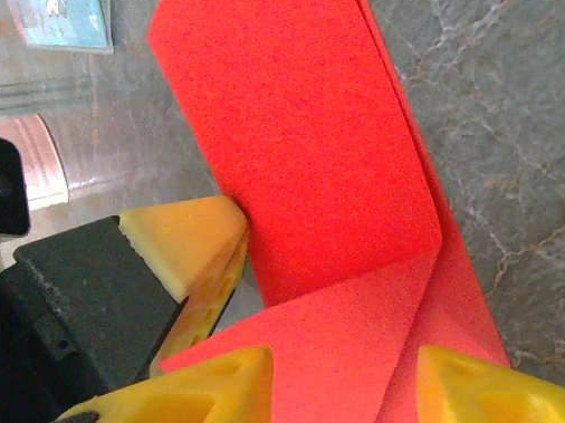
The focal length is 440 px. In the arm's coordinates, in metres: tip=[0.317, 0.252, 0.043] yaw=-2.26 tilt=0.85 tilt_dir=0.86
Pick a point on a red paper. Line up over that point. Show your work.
Red paper: at (267, 41)
Where the gripper would land: (422, 316)
Gap right in the image ≈ -0.058 m
Gap up in the image ≈ 0.061 m
Image right, in the arm's axes = (cos(yaw), sin(yaw)) = (cos(-2.26), sin(-2.26)) = (-0.636, -0.772)
Image up, in the arm's axes = (-sin(yaw), cos(yaw)) = (0.772, -0.636)
Move = gap right × image right + gap up × image up = -0.058 × (-0.636, -0.772) + 0.061 × (0.772, -0.636) = (0.084, 0.006) m
New position = tip + move = (0.317, 0.252) + (0.084, 0.006) = (0.401, 0.258) m
Length of the move = √(0.084² + 0.006²) = 0.084 m
Lined up before the move (within 0.02 m)? 0.084 ≥ 0.02, so no
